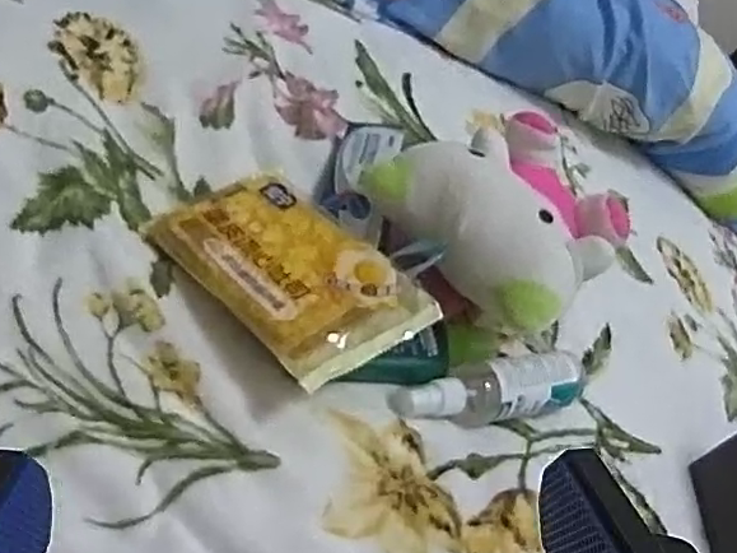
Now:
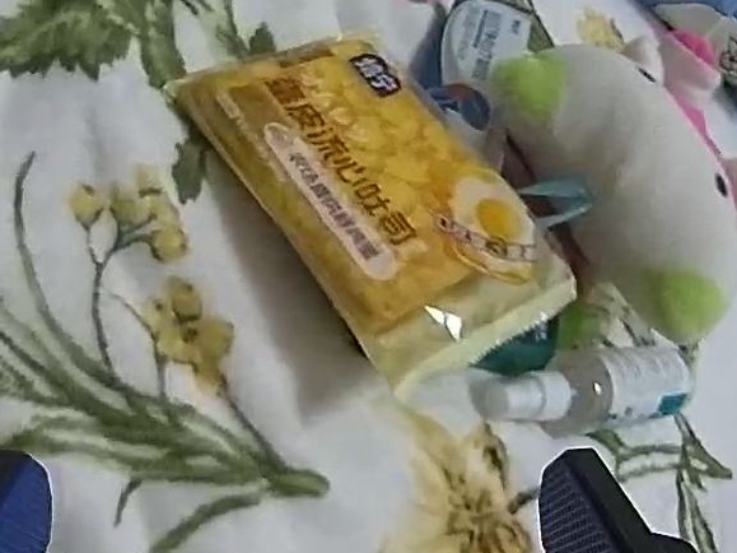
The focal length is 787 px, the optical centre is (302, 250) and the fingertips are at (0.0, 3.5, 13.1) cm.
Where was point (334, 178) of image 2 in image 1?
[252, 266]
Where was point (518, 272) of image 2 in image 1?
[388, 303]
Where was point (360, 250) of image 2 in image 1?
[272, 305]
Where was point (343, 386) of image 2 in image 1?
[283, 399]
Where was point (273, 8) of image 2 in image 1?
[207, 165]
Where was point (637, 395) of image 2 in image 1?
[524, 387]
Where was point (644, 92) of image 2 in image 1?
[472, 165]
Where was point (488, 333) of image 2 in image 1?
[370, 345]
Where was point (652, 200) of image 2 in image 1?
[486, 238]
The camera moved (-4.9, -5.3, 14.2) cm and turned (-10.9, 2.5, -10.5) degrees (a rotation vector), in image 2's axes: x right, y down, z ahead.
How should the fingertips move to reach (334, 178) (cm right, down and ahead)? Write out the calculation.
Same point in image 1: (252, 266)
Lens distortion: small
Without the rotation = (252, 266) rotated by (10.9, -2.5, 10.5) degrees = (228, 103)
Disparity in x = 228 - 334 = -106 px
Pixels from centre = 228 - 302 = -74 px
Depth = (focal length · move right - pixels from centre · move ahead) / disparity = (787 · (-4.9) - (-74) · 14.2) / (-106) = (-3856.3 - (-1050.8)) / (-106) = -2805.5 / (-106) = 26.5 cm
Right of the camera = (x - centre x) · depth / focal length = (334 - 302) · 26.5 / 787 = 1.1 cm
Down from the camera = (y - centre y) · depth / focal length = (178 - 250) · 26.5 / 787 = -2.4 cm
From the fingertips = (right, down, depth) - fingertips = (1.1, -2.4, 26.5) - (0.0, 3.5, 13.1) = (1.1, -5.9, 13.4) cm
Between the fingers? no
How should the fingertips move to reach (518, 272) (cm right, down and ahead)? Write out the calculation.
Same point in image 1: (388, 303)
Lens distortion: small
Without the rotation = (388, 303) rotated by (10.9, -2.5, 10.5) degrees = (356, 165)
Disparity in x = 356 - 518 = -162 px
Pixels from centre = 356 - 302 = 54 px
Depth = (focal length · move right - pixels from centre · move ahead) / disparity = (787 · (-4.9) - 54 · 14.2) / (-162) = (-3856.3 - 766.8) / (-162) = -4623.1 / (-162) = 28.5 cm
Right of the camera ≈ 8.1 cm
Down from the camera ≈ 0.8 cm
From the fingertips = (right, down, depth) - fingertips = (8.1, 0.8, 28.5) - (0.0, 3.5, 13.1) = (8.1, -2.7, 15.4) cm
Between the fingers? no
